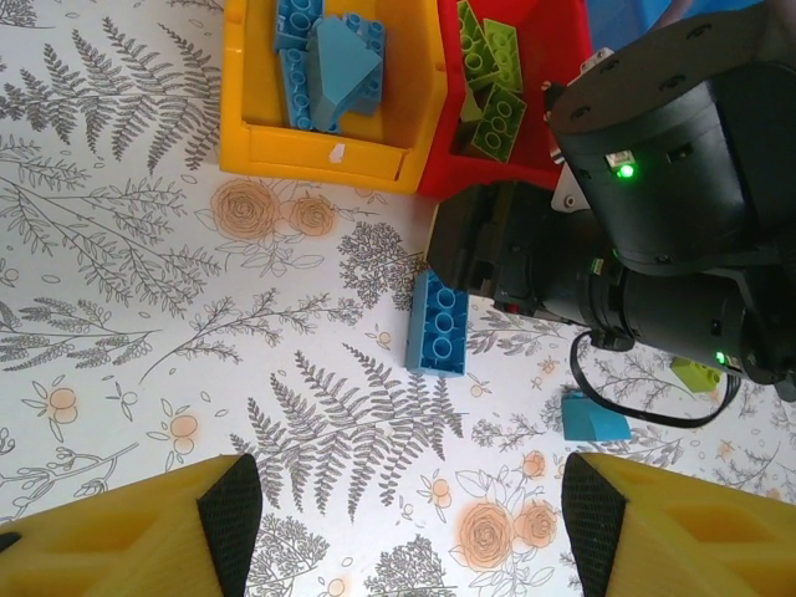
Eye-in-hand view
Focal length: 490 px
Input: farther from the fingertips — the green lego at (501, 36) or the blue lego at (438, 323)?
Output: the green lego
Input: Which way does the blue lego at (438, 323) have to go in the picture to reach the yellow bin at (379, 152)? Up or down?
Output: up
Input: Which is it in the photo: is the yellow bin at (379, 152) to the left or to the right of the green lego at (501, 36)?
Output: left
